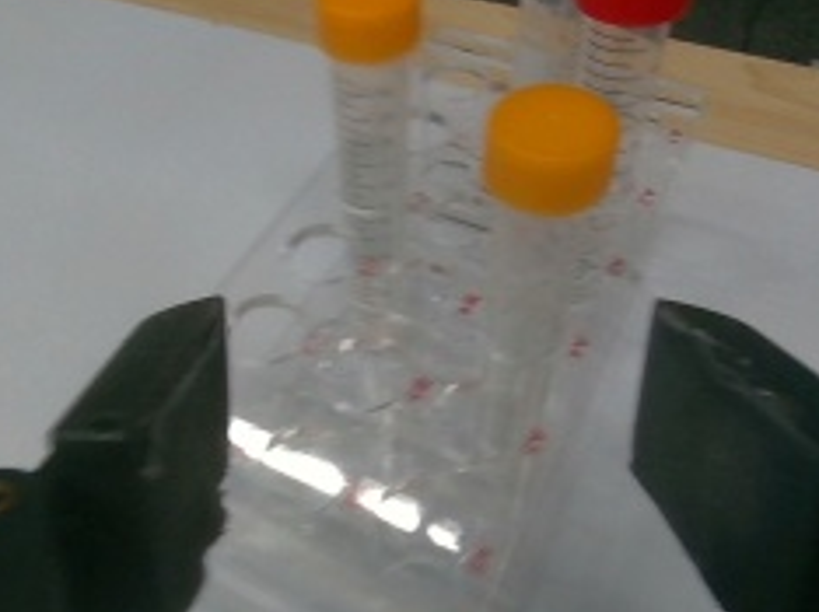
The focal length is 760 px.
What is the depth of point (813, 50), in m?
1.331
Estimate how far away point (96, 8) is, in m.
0.383
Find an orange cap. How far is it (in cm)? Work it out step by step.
Pixel: (554, 124)
Opposite edges: (551, 85), (551, 215)
Size in the image = 215 - 85 = 130 px
True size ≈ 2.1 cm
Depth = focal length · true size / size in the image = 760 · 2.1 / 130 = 12.3 cm
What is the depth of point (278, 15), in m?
0.404
